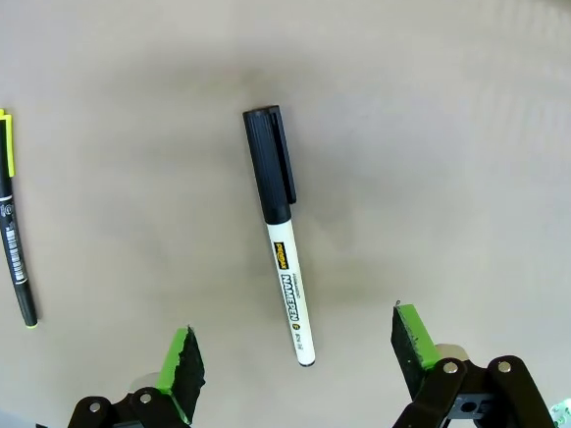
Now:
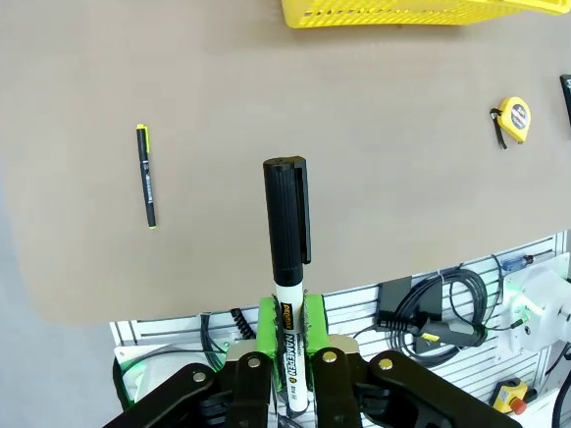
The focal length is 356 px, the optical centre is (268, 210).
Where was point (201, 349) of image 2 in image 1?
hidden
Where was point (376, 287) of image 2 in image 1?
hidden
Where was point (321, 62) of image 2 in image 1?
[476, 25]
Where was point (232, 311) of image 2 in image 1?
hidden
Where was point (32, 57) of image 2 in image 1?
out of view
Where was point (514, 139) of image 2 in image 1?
out of view
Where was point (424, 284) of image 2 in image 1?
hidden
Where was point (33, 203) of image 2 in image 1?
out of view
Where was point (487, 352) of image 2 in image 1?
out of view
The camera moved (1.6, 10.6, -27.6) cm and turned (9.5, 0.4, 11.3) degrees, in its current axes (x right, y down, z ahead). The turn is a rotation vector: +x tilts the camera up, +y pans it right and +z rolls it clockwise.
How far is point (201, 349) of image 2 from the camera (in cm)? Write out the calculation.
Same point in image 1: hidden, so can't triangulate
Depth: about 61.8 cm
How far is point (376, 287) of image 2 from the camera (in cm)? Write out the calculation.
Same point in image 1: hidden, so can't triangulate
Depth: about 63.2 cm
